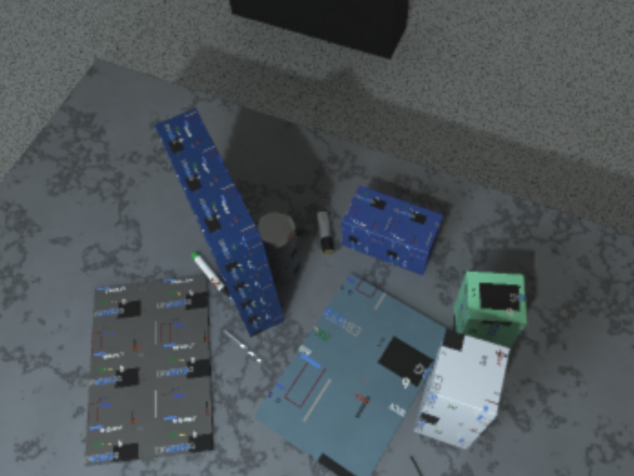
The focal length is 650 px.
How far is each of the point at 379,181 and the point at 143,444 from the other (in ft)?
1.682

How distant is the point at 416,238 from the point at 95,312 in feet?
1.550

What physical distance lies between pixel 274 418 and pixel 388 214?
1.034 feet

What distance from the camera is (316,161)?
3.455ft

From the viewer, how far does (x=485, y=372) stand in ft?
2.239

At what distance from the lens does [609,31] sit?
6.564ft

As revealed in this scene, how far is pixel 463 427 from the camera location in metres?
0.754

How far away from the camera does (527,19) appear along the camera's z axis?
6.698 ft

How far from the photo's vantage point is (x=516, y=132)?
1852mm

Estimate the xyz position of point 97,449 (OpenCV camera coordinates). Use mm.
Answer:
(-286, 274, 860)

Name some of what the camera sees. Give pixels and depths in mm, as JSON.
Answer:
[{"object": "book", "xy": [150, 372], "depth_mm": 902}, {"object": "box", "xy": [461, 389], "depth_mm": 676}]

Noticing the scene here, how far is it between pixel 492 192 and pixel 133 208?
0.565 metres

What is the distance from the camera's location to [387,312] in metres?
0.923

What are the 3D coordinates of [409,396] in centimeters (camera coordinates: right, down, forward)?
(12.0, 20.7, 87.0)

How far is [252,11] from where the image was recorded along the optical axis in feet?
6.765
